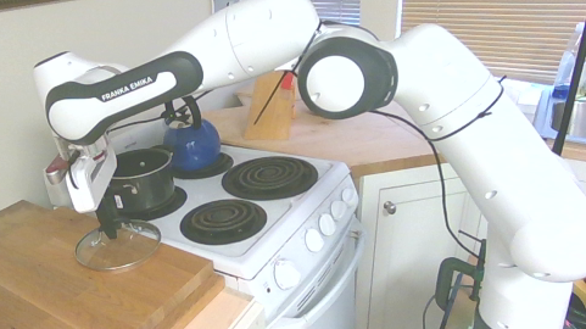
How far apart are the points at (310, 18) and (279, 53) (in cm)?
5.9
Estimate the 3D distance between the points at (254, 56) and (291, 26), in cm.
6.4
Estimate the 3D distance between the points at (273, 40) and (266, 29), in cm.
1.7
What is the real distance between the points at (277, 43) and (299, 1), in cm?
6.1
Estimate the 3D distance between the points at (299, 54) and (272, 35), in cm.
4.7
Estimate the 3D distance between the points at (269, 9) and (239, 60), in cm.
7.8
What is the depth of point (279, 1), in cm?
63.8
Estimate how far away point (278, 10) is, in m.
0.633
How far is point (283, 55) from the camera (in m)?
0.653
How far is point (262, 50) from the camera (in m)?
0.648
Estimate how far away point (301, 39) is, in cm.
63.8
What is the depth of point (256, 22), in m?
0.641
